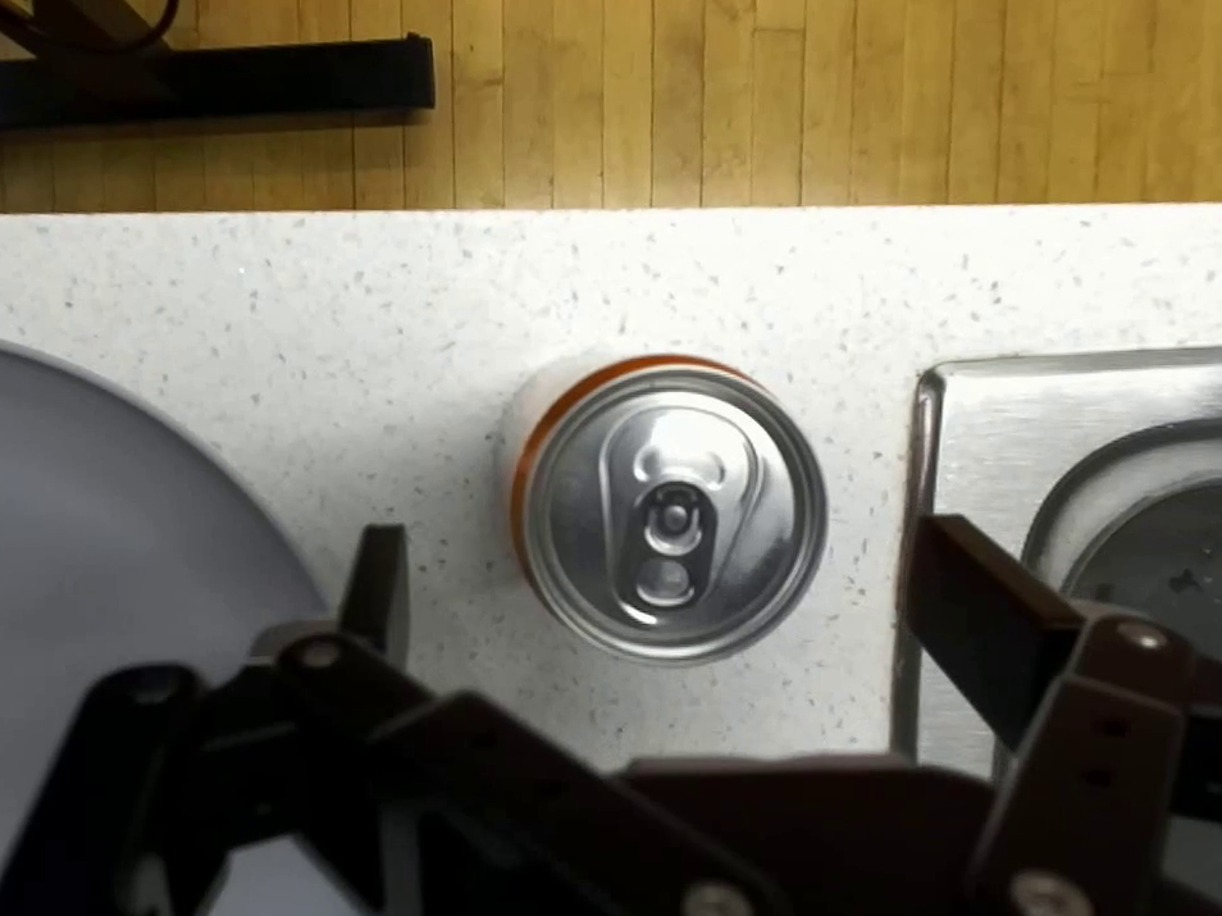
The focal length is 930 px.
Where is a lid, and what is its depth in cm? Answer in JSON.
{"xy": [676, 507], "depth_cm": 16.3}
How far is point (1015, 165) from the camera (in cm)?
110.7
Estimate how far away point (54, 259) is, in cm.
25.9
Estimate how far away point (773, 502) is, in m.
0.164
